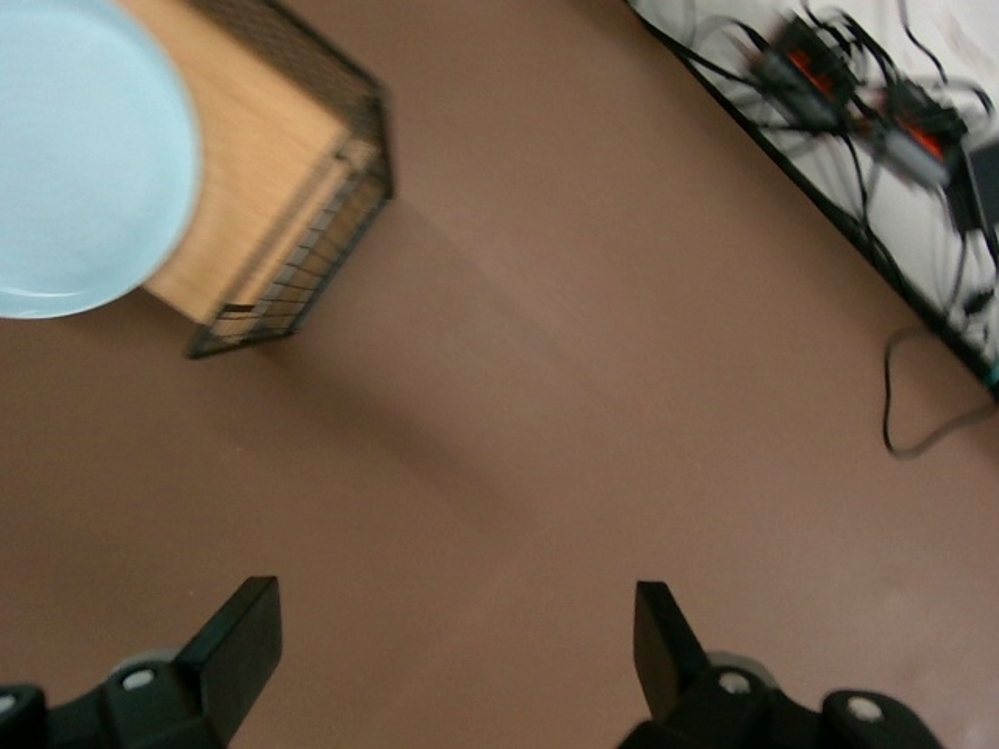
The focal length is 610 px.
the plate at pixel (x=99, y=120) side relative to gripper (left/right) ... Left
